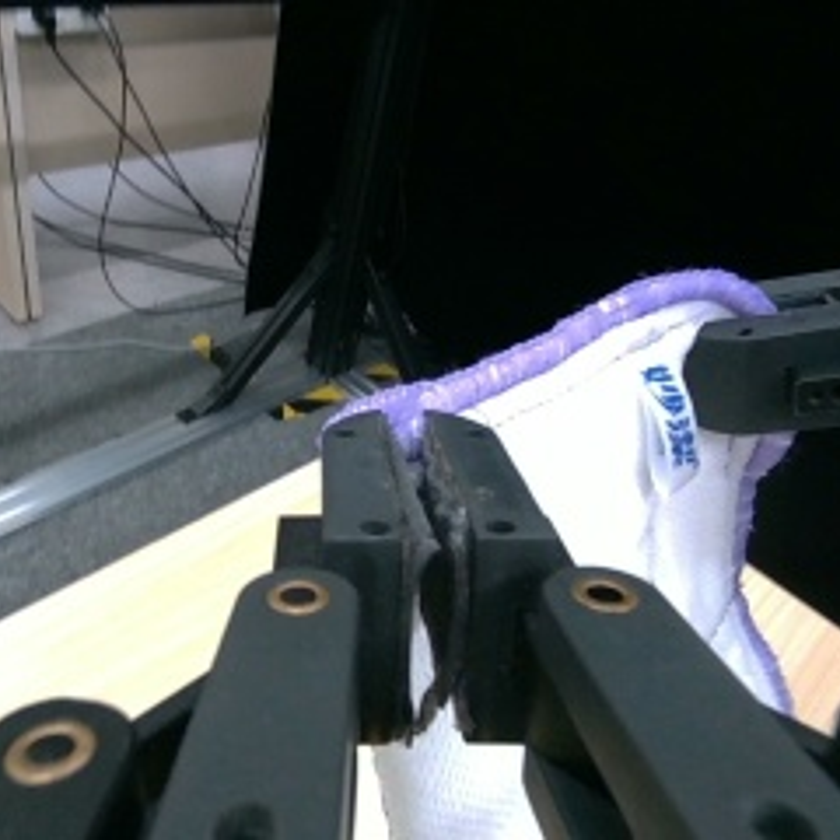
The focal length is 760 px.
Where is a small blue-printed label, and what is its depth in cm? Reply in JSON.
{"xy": [670, 407], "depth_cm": 14.8}
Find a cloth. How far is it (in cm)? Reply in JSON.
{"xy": [638, 481], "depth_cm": 13.9}
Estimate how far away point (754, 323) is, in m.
0.149
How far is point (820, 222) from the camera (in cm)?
92.1
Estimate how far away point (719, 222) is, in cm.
101.3
